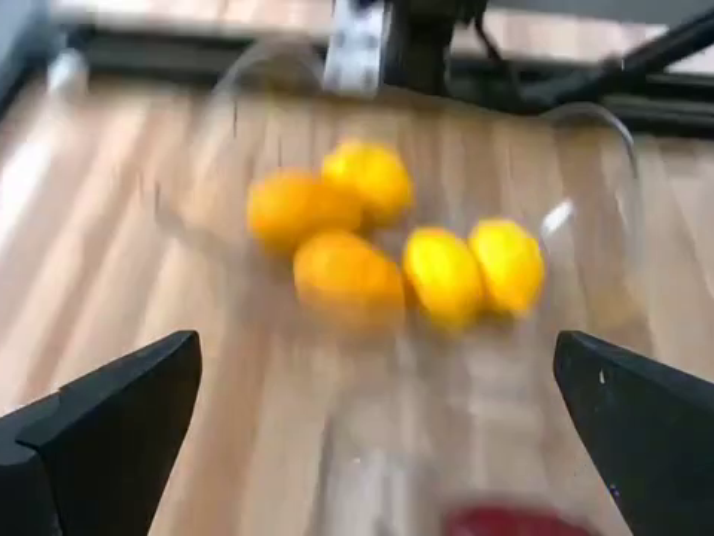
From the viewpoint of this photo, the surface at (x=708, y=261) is 385 mm away.
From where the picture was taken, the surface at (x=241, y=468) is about 279 mm away.
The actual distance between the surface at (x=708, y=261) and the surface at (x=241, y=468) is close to 380 mm.
